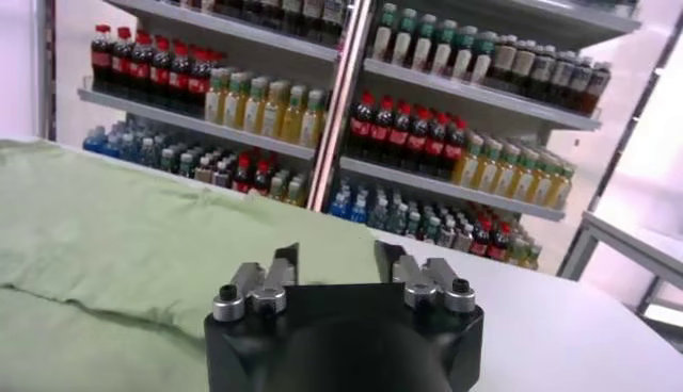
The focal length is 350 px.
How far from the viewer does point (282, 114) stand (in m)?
1.294

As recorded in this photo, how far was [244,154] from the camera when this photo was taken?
138.8 cm

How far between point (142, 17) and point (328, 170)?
105.6 centimetres

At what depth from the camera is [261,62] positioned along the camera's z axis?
1478 millimetres

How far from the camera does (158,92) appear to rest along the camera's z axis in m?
1.263

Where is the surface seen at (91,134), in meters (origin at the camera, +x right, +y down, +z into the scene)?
(-0.964, -0.238, 1.313)

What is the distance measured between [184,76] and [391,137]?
2.551 ft

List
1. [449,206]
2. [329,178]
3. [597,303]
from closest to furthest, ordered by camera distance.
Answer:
[597,303] < [329,178] < [449,206]

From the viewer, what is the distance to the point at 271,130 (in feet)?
4.227

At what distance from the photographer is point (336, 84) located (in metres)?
1.133

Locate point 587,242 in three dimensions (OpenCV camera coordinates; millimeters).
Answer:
(790, 146, 1131)

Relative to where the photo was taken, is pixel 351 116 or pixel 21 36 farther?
pixel 21 36

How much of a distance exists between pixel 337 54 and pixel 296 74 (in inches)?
12.97

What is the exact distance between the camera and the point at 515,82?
125.2cm

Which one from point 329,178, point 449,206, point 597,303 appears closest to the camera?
point 597,303

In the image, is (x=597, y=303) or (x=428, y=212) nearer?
(x=597, y=303)

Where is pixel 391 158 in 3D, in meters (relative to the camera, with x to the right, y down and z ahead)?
(0.172, -0.148, 1.316)

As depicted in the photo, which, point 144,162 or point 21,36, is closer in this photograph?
point 144,162

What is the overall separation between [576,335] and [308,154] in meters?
1.031

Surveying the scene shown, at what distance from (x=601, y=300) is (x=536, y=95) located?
99.5cm

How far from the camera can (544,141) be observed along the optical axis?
1.553 metres

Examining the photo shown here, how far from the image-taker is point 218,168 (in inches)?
51.83

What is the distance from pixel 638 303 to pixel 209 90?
8.675 ft
